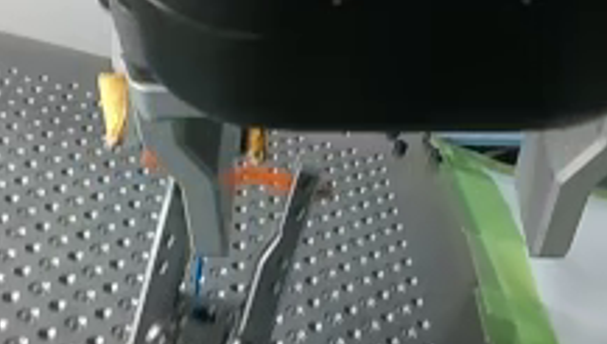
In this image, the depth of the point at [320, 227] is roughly 50.4 centimetres.
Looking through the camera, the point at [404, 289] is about 46.9 centimetres away.
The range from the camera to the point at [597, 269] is 56.0 centimetres.
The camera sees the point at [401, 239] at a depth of 51.9 centimetres.
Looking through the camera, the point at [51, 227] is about 43.0 centimetres away.
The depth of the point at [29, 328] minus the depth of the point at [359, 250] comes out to -13.1 centimetres.
